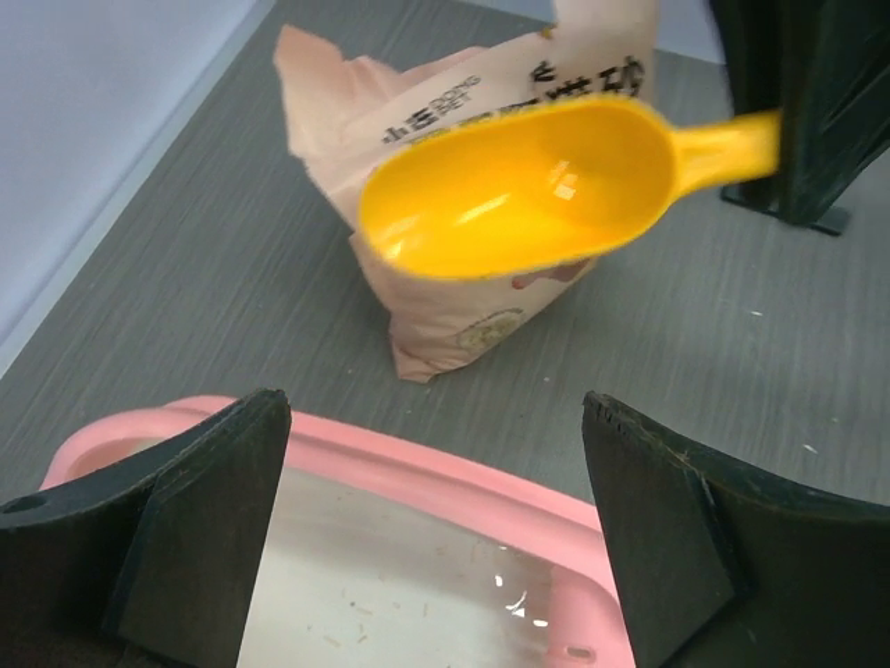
Operator: what sideways move puts the gripper in line with the bag near x=353, y=112?
Robot: 5.0cm to the left, approximately.
Operator: Is the yellow scoop near x=558, y=184 further left than the gripper is? (yes/no)
Robot: no
Operator: What distance along the pointing axis separates the jaws from the yellow scoop near x=558, y=184?
Robot: Around 10.3cm to go.
